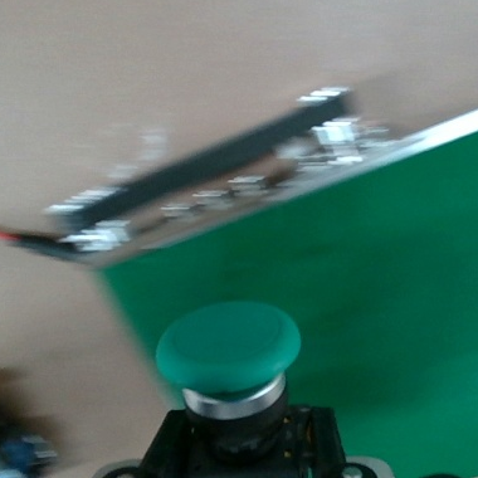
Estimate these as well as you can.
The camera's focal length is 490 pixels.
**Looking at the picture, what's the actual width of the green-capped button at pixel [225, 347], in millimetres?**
Approximately 39 mm

